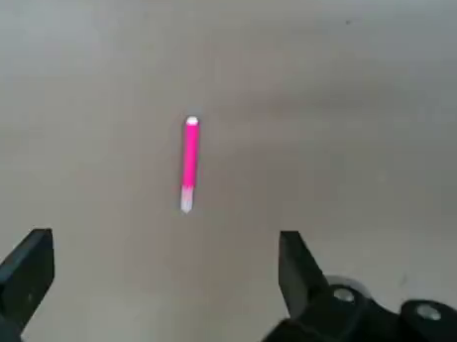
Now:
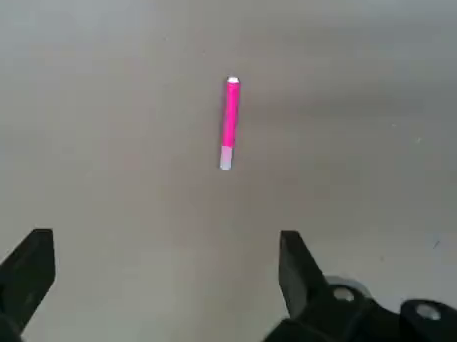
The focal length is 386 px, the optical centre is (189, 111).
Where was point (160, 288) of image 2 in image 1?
[122, 332]
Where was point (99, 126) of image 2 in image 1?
[54, 168]
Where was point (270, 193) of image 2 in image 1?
[233, 233]
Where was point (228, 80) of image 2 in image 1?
[187, 122]
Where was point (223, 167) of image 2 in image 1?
[184, 208]
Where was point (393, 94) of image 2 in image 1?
[355, 132]
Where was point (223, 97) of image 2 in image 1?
[182, 137]
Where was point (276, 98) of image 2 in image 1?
[237, 138]
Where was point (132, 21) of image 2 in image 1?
[86, 60]
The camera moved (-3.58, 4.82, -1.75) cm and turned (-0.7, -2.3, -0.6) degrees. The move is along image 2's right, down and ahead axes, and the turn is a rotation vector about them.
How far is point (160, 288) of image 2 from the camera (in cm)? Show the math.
Match in image 1: (122, 332)
Lens distortion: small
Without the rotation = (122, 332) rotated by (0.7, 2.3, 0.6) degrees = (136, 324)
Disparity in y = 324 - 288 = 36 px
Pixels from centre = 324 - 111 = 213 px
Depth = (focal length * move down - pixels from centre * move ahead) / disparity = (386 * 4.82 - 213 * (-1.75)) / 36 = (1860.52 - (-372.75)) / 36 = 2233.27 / 36 = 62.0 cm
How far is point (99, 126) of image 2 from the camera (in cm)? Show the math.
Match in image 1: (54, 168)
Lens distortion: small
Without the rotation = (54, 168) rotated by (0.7, 2.3, 0.6) degrees = (71, 161)
Disparity in y = 161 - 126 = 35 px
Pixels from centre = 161 - 111 = 50 px
Depth = (focal length * move down - pixels from centre * move ahead) / disparity = (386 * 4.82 - 50 * (-1.75)) / 35 = (1860.52 - (-87.5)) / 35 = 1948.02 / 35 = 55.7 cm
